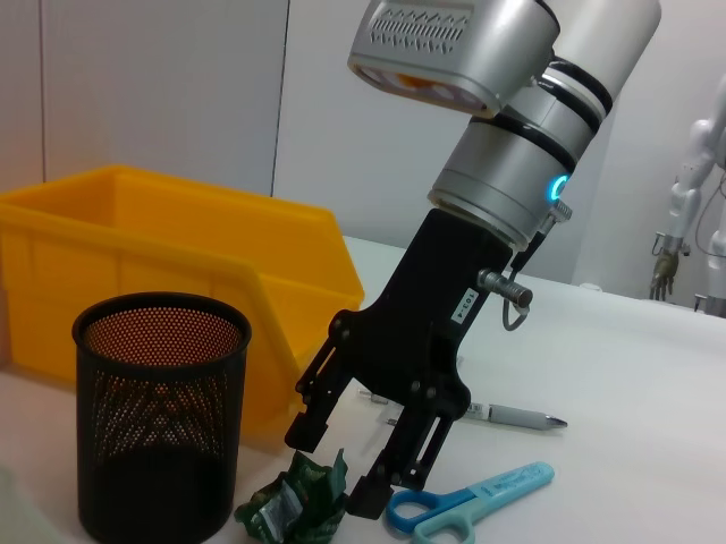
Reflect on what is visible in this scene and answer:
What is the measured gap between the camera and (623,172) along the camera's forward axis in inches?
91.79

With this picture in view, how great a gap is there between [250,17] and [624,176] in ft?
6.25

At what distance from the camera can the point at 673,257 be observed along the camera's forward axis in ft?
7.54

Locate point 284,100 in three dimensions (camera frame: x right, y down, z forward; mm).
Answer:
(-86, -212, 838)

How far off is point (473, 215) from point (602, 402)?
294 millimetres

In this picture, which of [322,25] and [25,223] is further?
[322,25]

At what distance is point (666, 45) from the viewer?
7.146 ft

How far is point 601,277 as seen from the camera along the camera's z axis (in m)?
2.46

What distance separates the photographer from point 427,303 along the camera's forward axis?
1.063 feet

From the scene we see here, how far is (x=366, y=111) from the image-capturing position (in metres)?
0.84

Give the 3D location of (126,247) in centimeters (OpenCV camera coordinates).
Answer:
(-13.4, -1.6, 40.7)

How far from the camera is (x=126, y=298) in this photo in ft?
1.19

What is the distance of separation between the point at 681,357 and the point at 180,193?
471mm

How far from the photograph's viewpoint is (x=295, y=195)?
877 mm

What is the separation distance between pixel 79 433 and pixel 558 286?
58.6cm

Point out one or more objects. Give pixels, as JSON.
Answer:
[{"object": "mesh pen holder", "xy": [158, 414]}]

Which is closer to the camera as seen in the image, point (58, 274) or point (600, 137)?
point (58, 274)

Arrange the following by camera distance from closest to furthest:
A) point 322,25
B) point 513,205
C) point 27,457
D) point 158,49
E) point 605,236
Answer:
1. point 513,205
2. point 27,457
3. point 158,49
4. point 322,25
5. point 605,236
